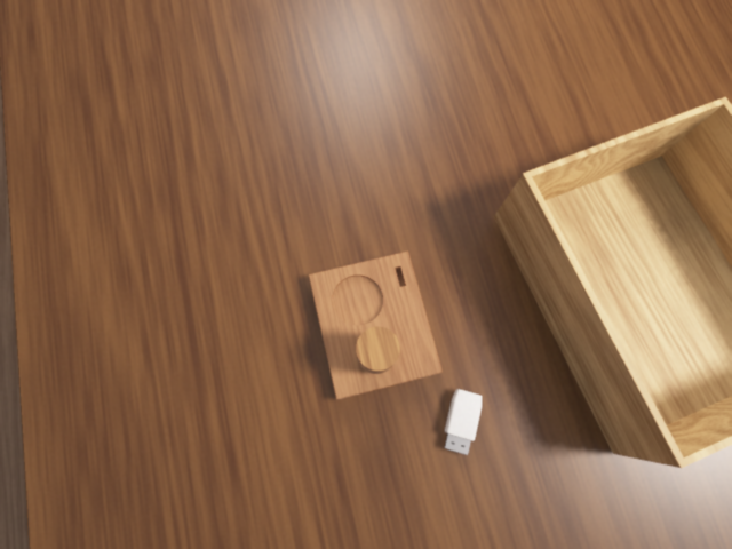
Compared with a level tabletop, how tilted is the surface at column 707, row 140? 90°
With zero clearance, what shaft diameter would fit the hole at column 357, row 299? 33 mm
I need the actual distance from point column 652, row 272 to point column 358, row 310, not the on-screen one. 201 mm
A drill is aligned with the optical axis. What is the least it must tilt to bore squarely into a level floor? 15°
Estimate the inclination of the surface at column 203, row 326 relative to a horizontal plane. 0°
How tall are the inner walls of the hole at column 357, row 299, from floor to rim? 3 mm
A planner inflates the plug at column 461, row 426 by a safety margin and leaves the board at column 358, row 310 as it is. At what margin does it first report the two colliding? 14 mm
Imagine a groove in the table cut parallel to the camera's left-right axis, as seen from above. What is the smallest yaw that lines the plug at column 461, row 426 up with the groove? 74°
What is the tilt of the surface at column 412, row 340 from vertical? 90°
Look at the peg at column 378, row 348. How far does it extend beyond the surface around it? 35 mm
